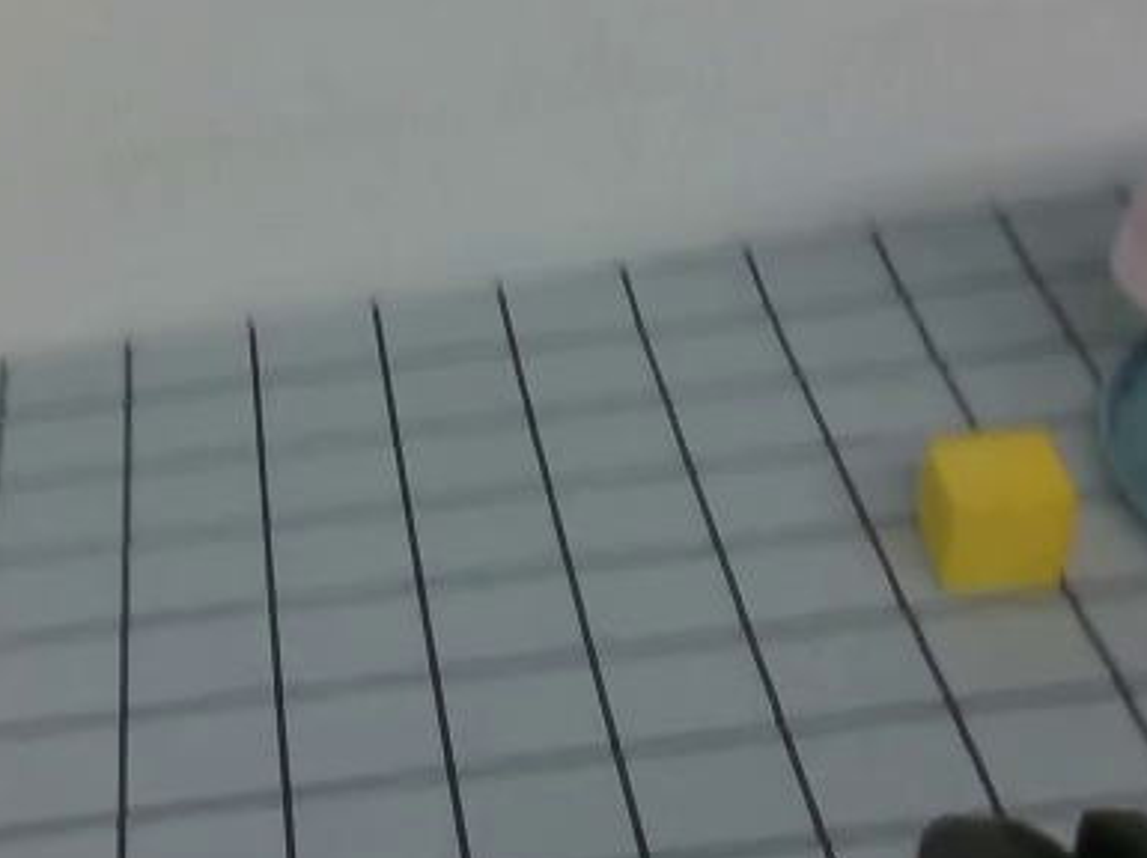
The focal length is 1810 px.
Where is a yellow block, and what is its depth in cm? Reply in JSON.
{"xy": [999, 510], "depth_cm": 59.5}
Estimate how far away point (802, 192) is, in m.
0.781
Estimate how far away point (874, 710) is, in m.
0.577
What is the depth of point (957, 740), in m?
0.564
